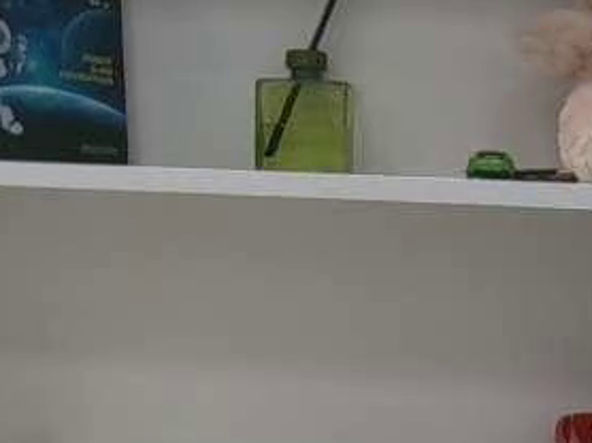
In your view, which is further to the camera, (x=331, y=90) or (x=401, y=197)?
(x=331, y=90)

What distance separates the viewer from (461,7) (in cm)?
79.4

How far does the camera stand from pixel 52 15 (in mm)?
803

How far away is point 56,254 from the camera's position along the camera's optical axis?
910 millimetres

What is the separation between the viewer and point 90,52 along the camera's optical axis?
2.736 ft

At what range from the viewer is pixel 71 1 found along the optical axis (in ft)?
2.69

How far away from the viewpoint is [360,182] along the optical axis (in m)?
0.59

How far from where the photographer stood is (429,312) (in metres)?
0.81

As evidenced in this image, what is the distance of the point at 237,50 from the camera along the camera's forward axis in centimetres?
84.8

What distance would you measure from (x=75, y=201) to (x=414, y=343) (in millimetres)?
337

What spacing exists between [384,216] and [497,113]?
0.14 metres

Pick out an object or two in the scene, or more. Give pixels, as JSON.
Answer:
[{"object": "tiny green toy car", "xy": [492, 169]}]

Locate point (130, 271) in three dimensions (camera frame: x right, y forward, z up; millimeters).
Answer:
(-164, 891, -53)

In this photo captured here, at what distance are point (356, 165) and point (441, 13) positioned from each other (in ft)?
0.53

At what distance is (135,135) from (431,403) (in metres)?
0.40

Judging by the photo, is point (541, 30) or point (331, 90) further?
point (331, 90)

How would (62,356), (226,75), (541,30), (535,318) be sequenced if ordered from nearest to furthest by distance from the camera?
(541,30), (535,318), (226,75), (62,356)

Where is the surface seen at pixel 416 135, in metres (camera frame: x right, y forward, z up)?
(0.117, 0.809, 0.082)
